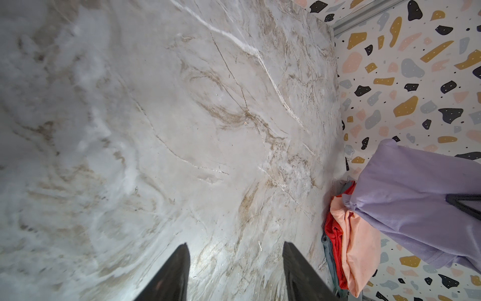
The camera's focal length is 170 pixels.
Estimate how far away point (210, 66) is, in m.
0.209
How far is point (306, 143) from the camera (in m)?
0.383
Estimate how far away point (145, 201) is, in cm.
15.7
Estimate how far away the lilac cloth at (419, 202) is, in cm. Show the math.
Real span ≈ 22.1 cm
Opposite edges: (407, 249), (433, 153)
Span in the image = √((433 - 407)² + (249 - 153)²) = 99 px
Depth = focal length · real span / span in the image = 170 · 22.1 / 99 = 37.9 cm
